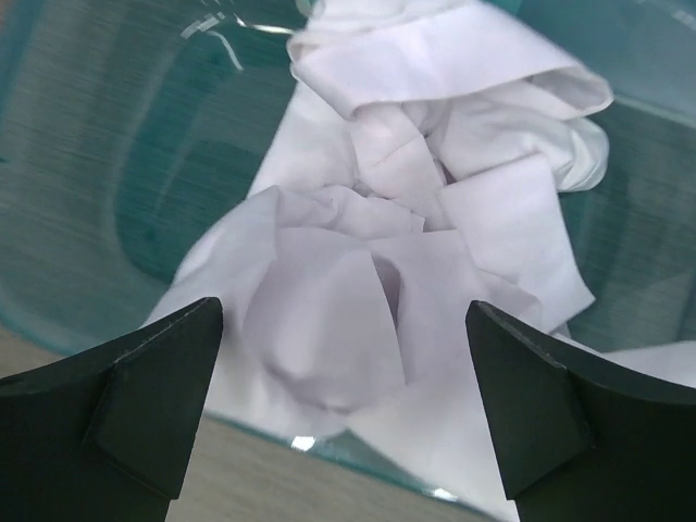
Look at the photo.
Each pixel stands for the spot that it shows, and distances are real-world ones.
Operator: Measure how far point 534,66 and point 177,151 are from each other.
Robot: ~0.223 m
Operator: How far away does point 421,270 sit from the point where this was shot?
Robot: ~0.208 m
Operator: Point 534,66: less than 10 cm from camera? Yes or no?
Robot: no
